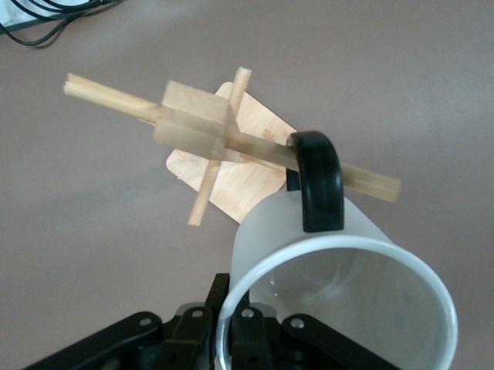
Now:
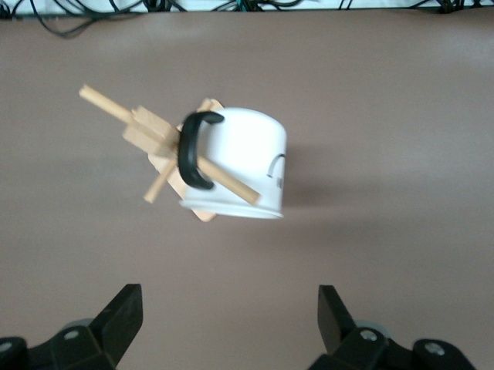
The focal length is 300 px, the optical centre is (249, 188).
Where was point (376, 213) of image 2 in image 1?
[447, 174]
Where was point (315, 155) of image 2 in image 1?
[361, 122]
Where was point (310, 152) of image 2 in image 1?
[355, 119]
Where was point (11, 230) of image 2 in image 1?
[30, 282]
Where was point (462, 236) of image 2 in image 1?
out of view
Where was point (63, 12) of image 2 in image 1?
[32, 18]
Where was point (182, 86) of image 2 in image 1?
[188, 74]
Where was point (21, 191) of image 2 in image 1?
[32, 236]
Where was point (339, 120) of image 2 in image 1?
[381, 74]
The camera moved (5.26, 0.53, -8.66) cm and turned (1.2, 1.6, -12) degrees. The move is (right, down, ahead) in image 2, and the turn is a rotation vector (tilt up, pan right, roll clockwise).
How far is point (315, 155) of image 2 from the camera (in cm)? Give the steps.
Same point in image 1: (361, 122)
Lens distortion: small
Without the rotation = (361, 122) rotated by (-1.2, -1.6, 12) degrees = (362, 153)
Disparity in x = 362 − 315 = 47 px
Pixels from centre = 362 − 249 = 113 px
Depth = (focal length × move right − pixels from centre × move ahead) ÷ disparity = (300 × 5.26 − 113 × (-8.66)) ÷ 47 = (1578 − (-978.58)) ÷ 47 = 2556.58 ÷ 47 = 54.4 cm
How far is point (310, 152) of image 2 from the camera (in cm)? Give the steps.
Same point in image 1: (355, 119)
Lens distortion: small
Without the rotation = (355, 119) rotated by (-1.2, -1.6, 12) degrees = (357, 148)
Disparity in x = 357 − 310 = 47 px
Pixels from centre = 357 − 249 = 108 px
Depth = (focal length × move right − pixels from centre × move ahead) ÷ disparity = (300 × 5.26 − 108 × (-8.66)) ÷ 47 = (1578 − (-935.28)) ÷ 47 = 2513.28 ÷ 47 = 53.5 cm
